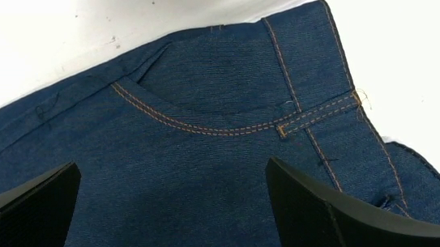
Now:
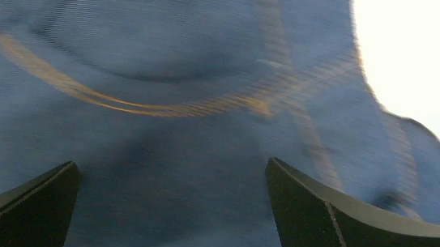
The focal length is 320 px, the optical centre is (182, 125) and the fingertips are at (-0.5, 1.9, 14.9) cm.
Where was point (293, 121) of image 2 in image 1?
[303, 140]
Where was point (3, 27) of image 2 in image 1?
[117, 79]
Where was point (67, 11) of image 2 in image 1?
[156, 70]
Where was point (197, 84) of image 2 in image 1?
[236, 114]
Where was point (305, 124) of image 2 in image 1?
[312, 141]
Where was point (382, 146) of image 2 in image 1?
[374, 159]
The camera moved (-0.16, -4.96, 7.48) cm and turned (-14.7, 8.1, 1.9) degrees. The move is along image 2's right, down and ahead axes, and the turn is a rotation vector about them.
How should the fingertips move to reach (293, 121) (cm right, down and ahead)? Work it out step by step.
Same point in image 1: (303, 140)
Lens distortion: small
Without the rotation = (303, 140) rotated by (14.7, -8.1, -1.9) degrees = (255, 55)
Shift in y = 55 − 121 = -66 px
Pixels from centre = 55 − 125 = -70 px
Depth = (focal length × move down − pixels from centre × move ahead) / shift = (320 × (-4.96) − (-70) × 7.48) / (-66) = (-1587.2 − (-523.6)) / (-66) = -1063.6 / (-66) = 16.1 cm
Right of the camera = (x − centre x) × depth / focal length = (293 − 182) × 16.1 / 320 = 5.6 cm
Down from the camera = (y − centre y) × depth / focal length = (121 − 125) × 16.1 / 320 = -0.2 cm
Offset = (right, down, depth) − fingertips = (5.6, -0.2, 16.1) − (-0.5, 1.9, 14.9) = (6.1, -2.1, 1.2) cm
Between the fingers? no
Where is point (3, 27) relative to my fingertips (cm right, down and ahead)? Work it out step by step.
Same point in image 1: (117, 79)
Lens distortion: small
Without the rotation = (117, 79) rotated by (14.7, -8.1, -1.9) degrees = (58, -11)
Shift in x = 58 − 3 = 55 px
Pixels from centre = 58 − 182 = -124 px
Depth = (focal length × move right − pixels from centre × move ahead) / shift = (320 × (-0.16) − (-124) × 7.48) / 55 = (-51.2 − (-927.52)) / 55 = 876.32 / 55 = 15.9 cm
Right of the camera = (x − centre x) × depth / focal length = (3 − 182) × 15.9 / 320 = -8.9 cm
Down from the camera = (y − centre y) × depth / focal length = (27 − 125) × 15.9 / 320 = -4.9 cm
Offset = (right, down, depth) − fingertips = (-8.9, -4.9, 15.9) − (-0.5, 1.9, 14.9) = (-8.4, -6.8, 1.0) cm
Between the fingers? no
